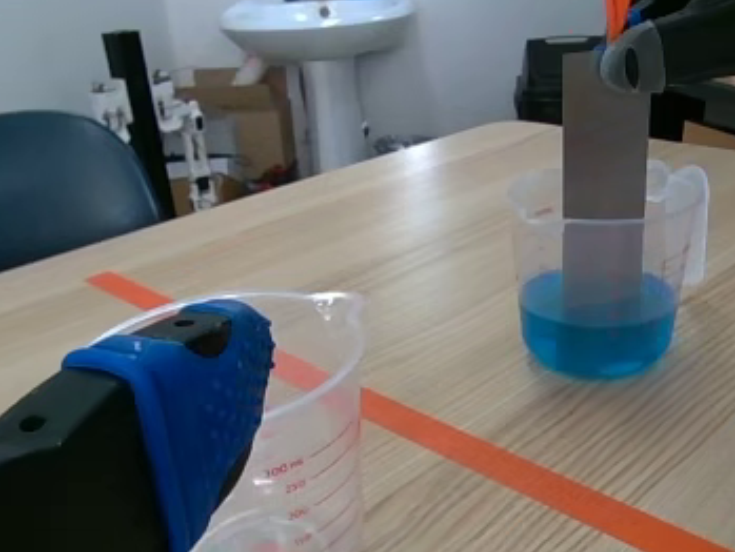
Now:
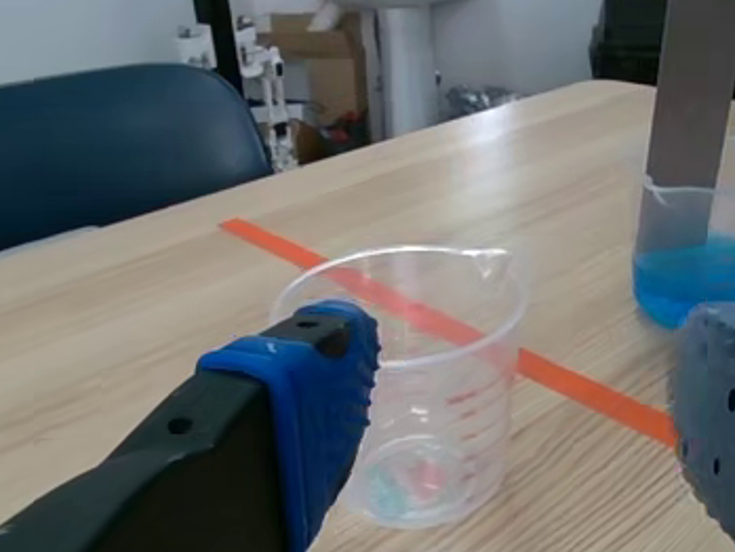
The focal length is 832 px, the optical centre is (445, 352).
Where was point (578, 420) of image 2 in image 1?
[453, 482]
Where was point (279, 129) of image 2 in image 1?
[201, 183]
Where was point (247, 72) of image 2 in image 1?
[166, 127]
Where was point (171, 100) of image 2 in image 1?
[49, 149]
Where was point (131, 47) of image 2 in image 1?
[46, 104]
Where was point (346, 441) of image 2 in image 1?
on the gripper
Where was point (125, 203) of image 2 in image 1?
out of view
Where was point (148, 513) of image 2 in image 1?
on the gripper
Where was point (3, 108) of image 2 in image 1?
out of view
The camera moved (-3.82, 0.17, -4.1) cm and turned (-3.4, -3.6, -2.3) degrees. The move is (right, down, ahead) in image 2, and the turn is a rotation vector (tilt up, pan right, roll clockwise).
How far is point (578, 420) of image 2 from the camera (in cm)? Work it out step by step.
Same point in image 1: (453, 482)
Lens distortion: small
Corrected for the turn = (453, 482) rotated by (3.4, 3.6, 2.3) degrees = (501, 433)
Parallax in x = 501 - 578 = -77 px
Pixels from centre = 501 - 445 = 56 px
Depth = (focal length * move right - pixels from centre * move ahead) / parallax = (832 * (-3.82) - 56 * (-4.1)) / (-77) = (-3178.24 - (-229.6)) / (-77) = -2948.64 / (-77) = 38.3 cm
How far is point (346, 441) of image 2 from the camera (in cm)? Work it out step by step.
Same point in image 1: it moves with the camera, so can't triangulate
Depth ≈ 13.3 cm
